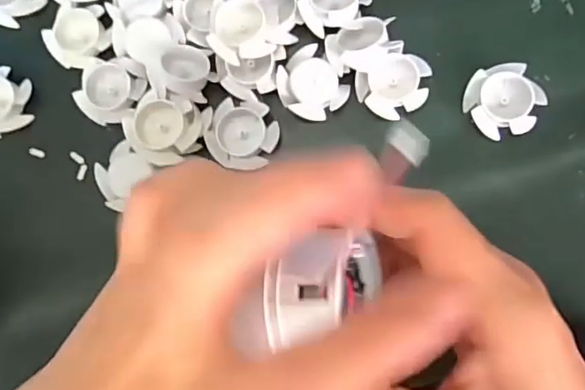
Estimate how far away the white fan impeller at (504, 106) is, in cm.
30.1
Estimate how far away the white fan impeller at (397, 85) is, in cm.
30.6
